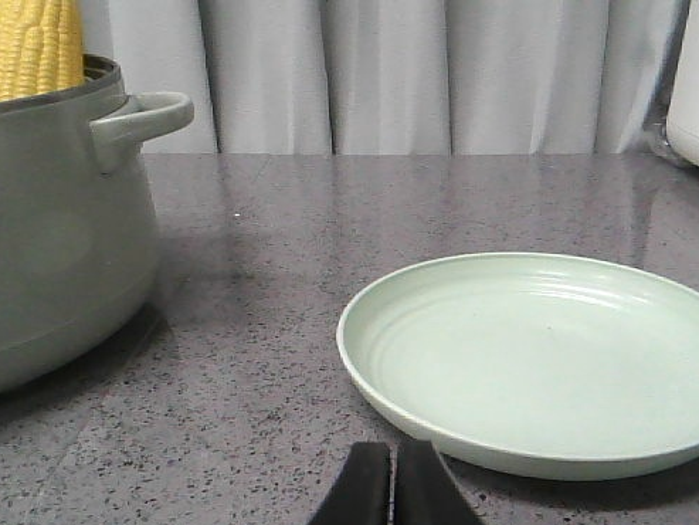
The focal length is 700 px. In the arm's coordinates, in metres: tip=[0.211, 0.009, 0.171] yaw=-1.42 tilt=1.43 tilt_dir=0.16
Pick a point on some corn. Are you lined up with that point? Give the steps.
Corn: at (7, 48)
Spot straight below the gripper: below the image
Gap right in the image ≈ -0.195 m
Gap up in the image ≈ 0.292 m
Image right, in the arm's axes = (cos(yaw), sin(yaw)) = (cos(-1.42), sin(-1.42)) = (0.150, -0.989)
Image up, in the arm's axes = (-sin(yaw), cos(yaw)) = (0.989, 0.150)
Move = gap right × image right + gap up × image up = -0.195 × (0.150, -0.989) + 0.292 × (0.989, 0.150) = (0.260, 0.237) m
Goal = tip + move = (0.211, 0.009) + (0.260, 0.237) = (0.471, 0.246) m
Length of the move = √(0.260² + 0.237²) = 0.352 m
Lined up (within 0.02 m)? 0.352 ≥ 0.02, so no
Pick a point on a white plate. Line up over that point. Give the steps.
White plate: at (562, 368)
Spot straight below the gripper: below the image
Gap right in the image ≈ 0.083 m
Gap up in the image ≈ 0.203 m
Image right, in the arm's axes = (cos(yaw), sin(yaw)) = (cos(-1.42), sin(-1.42)) = (0.150, -0.989)
Image up, in the arm's axes = (-sin(yaw), cos(yaw)) = (0.989, 0.150)
Move = gap right × image right + gap up × image up = 0.083 × (0.150, -0.989) + 0.203 × (0.989, 0.150) = (0.213, -0.052) m
Goal = tip + move = (0.211, 0.009) + (0.213, -0.052) = (0.424, -0.043) m
Length of the move = √(0.213² + (-0.052)²) = 0.219 m
Lined up before moving (within 0.02 m)? 0.219 ≥ 0.02, so no
